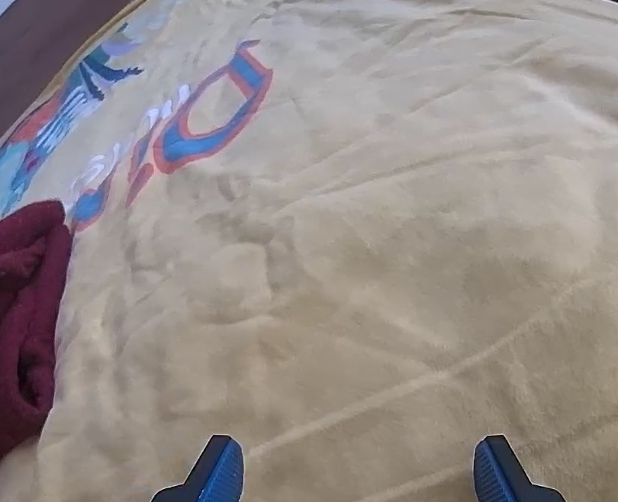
1. Which is more close to camera, the surface at [572, 432] or the surface at [74, 178]?
the surface at [572, 432]
2. How far apart, point to point, are the surface at [37, 304] and the surface at [572, 432]?
0.354 m
3. Is the surface at [606, 238] less than 0.07 m from the camera? Write 1 for yes and 0 for no.
0
4. i need the depth for the surface at [405, 160]
0.214 m
